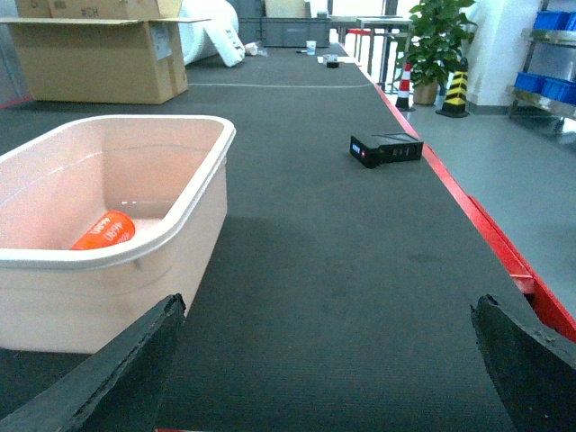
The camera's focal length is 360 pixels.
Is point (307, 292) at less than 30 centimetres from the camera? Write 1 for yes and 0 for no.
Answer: 0
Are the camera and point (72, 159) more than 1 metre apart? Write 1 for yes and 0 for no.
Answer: 0
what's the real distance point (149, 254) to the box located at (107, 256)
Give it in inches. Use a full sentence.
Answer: Measured point to point, point (149, 254) and the box located at (107, 256) are 1.1 inches apart.
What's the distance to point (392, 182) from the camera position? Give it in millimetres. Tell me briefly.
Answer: The depth of point (392, 182) is 692 millimetres.
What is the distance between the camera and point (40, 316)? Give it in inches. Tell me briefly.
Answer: In camera coordinates, point (40, 316) has a depth of 11.6 inches.
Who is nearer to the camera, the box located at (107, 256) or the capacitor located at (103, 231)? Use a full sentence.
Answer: Between the box located at (107, 256) and the capacitor located at (103, 231), the lens is nearest to the box.
